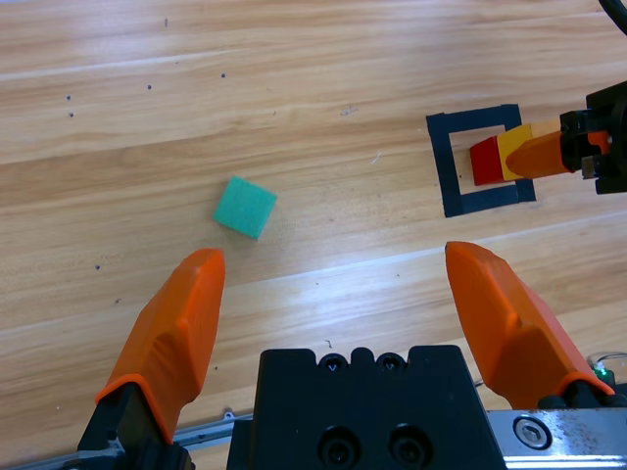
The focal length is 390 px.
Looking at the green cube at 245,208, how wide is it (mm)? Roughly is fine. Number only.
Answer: 40
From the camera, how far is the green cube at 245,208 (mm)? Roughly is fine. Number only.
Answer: 313
